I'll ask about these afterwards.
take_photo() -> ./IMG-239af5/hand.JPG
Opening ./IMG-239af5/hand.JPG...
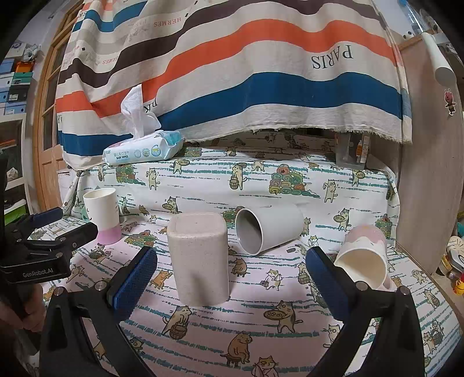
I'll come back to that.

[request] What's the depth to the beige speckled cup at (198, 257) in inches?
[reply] 6.7 in
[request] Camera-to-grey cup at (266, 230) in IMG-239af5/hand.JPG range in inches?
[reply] 10.6 in
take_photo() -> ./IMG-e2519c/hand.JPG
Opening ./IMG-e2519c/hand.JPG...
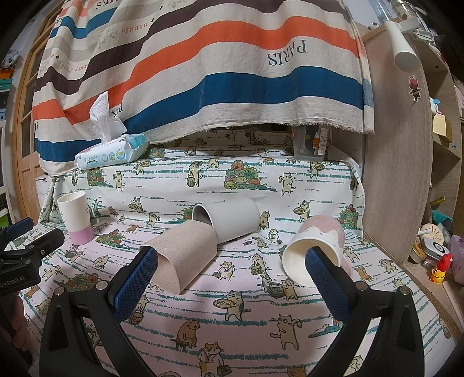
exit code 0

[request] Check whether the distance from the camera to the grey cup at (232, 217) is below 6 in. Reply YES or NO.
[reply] NO
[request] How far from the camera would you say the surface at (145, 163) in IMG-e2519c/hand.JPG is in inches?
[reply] 14.7 in
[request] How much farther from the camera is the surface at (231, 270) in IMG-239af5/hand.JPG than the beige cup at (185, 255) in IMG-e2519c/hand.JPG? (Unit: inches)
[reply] 2.1 in
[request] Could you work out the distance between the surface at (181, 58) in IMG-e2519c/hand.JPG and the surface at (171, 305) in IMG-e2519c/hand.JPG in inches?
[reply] 19.0 in
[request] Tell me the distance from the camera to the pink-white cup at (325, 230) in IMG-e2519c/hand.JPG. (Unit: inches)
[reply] 8.3 in
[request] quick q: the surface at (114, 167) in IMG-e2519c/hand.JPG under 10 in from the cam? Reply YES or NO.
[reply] NO
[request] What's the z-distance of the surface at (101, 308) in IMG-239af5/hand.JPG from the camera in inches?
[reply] 1.9 in
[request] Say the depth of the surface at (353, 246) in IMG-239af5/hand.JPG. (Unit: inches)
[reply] 7.2 in
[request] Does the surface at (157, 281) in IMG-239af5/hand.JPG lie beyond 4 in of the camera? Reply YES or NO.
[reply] YES
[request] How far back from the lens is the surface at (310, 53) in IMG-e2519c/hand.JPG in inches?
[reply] 9.3 in
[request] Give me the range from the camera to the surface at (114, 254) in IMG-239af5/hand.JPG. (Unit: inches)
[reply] 10.6 in
